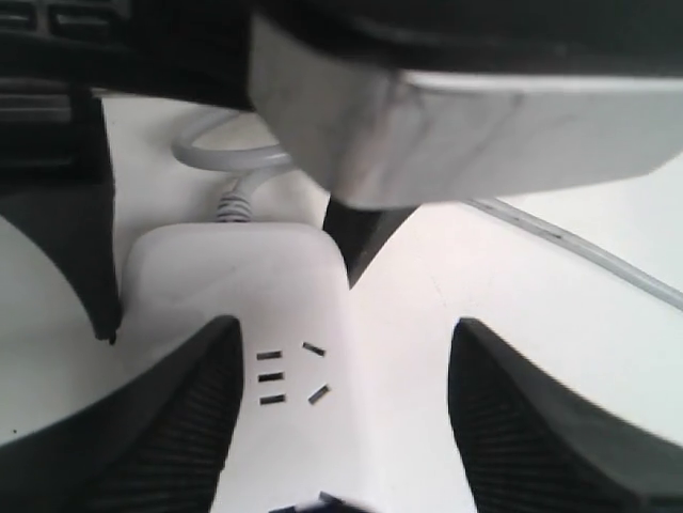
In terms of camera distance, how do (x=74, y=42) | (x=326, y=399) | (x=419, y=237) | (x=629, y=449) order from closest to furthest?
(x=629, y=449)
(x=74, y=42)
(x=326, y=399)
(x=419, y=237)

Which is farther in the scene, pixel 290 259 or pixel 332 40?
pixel 290 259

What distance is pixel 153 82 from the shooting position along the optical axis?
0.103m

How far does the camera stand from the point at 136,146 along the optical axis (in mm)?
202

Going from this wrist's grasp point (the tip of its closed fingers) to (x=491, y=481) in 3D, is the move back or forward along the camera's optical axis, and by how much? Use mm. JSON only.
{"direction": "back", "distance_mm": 27}

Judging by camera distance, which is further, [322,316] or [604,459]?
[322,316]

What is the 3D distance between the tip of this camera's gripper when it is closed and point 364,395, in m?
0.052

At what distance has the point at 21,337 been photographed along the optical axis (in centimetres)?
16.7

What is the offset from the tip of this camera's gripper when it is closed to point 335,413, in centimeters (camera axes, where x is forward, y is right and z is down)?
(4.1, -0.3, 2.1)

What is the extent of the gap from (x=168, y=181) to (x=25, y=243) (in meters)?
0.052

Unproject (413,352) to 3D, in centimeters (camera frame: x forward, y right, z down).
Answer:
(20.6, 2.8, 4.6)

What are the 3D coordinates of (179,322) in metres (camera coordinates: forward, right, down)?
(0.157, -0.048, 0.026)

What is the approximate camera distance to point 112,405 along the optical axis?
0.077m

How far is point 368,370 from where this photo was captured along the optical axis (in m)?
0.198

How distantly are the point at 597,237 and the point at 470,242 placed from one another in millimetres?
71

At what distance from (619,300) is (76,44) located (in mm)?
243

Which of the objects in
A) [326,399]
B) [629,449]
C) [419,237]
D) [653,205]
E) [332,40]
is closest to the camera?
[332,40]

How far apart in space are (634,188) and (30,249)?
279 millimetres

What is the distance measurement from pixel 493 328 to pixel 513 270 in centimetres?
3.0

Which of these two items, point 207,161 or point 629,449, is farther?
point 207,161

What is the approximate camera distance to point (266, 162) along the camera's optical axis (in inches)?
7.08

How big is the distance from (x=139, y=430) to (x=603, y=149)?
71mm

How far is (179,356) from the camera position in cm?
9.4

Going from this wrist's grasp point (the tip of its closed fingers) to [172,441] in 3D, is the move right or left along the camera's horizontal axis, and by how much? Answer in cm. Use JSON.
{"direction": "left", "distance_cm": 2.5}

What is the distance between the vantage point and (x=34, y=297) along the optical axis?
0.172m

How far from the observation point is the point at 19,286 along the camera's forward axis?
0.172 m

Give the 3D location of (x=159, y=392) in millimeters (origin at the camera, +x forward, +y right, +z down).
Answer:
(81, -28, 24)
